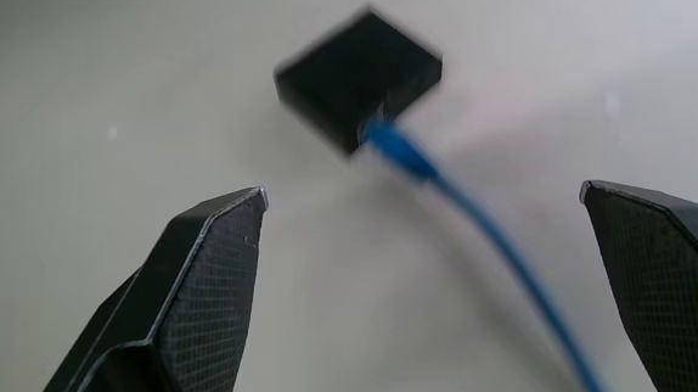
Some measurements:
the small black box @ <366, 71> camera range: 18 centimetres
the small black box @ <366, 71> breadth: 5 centimetres
